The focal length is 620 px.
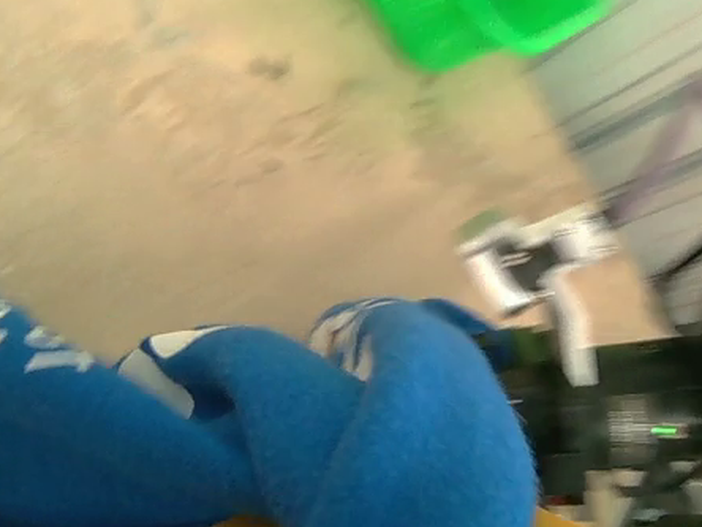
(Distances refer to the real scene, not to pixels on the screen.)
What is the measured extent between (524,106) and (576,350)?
1.321 ft

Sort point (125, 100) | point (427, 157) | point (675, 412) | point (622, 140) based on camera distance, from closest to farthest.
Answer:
point (675, 412) → point (125, 100) → point (427, 157) → point (622, 140)

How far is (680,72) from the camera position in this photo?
1.987 feet

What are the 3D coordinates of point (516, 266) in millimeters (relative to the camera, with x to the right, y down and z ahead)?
(69, 1, 253)

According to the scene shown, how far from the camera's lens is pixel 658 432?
251 millimetres

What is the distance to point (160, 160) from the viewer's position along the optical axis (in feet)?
1.124

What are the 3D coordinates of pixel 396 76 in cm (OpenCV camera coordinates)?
(3.7, -15.0, 49.4)

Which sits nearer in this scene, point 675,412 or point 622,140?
point 675,412

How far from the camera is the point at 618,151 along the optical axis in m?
0.677

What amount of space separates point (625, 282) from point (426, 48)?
0.329 metres

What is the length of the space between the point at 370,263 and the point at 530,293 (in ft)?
0.561

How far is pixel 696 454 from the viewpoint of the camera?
0.255 metres

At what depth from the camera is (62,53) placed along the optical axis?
1.071 ft

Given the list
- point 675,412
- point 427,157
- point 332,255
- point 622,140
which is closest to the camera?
point 675,412

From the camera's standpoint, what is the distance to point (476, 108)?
0.554 m

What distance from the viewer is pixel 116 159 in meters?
0.326

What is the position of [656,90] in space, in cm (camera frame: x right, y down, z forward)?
(32.1, -18.0, 62.8)

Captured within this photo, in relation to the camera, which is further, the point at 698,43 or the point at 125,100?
the point at 698,43

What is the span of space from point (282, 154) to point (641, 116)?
17.47 inches

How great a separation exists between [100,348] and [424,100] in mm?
330

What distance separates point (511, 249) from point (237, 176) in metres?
0.184

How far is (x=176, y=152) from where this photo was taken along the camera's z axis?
35.0 centimetres

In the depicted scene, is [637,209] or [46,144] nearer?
[46,144]
